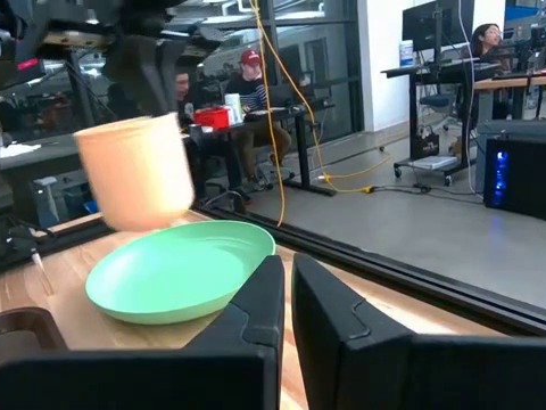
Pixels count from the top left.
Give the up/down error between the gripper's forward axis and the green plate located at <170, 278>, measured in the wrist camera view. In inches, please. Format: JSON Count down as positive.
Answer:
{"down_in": 9.2}
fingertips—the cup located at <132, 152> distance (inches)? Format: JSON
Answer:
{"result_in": 8.6}
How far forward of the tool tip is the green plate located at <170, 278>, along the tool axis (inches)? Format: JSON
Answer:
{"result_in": 14.3}
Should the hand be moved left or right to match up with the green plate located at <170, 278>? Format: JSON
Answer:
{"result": "left"}
